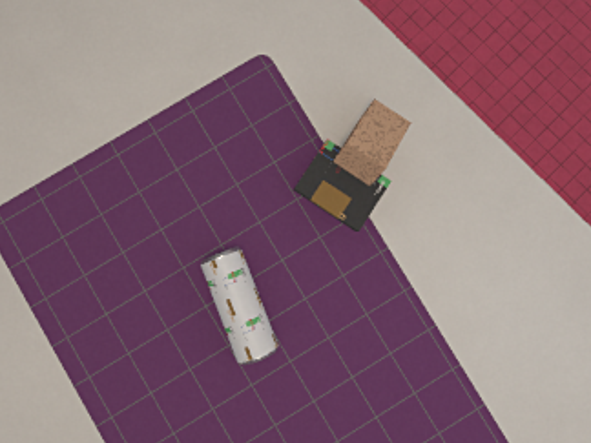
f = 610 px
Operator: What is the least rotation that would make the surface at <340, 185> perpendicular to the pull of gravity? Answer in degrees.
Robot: 0
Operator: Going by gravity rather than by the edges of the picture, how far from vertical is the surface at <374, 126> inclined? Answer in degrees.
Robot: 62
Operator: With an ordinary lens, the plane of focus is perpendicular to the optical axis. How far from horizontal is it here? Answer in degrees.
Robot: 4
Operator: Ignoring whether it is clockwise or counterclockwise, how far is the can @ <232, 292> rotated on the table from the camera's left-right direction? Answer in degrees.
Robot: 68
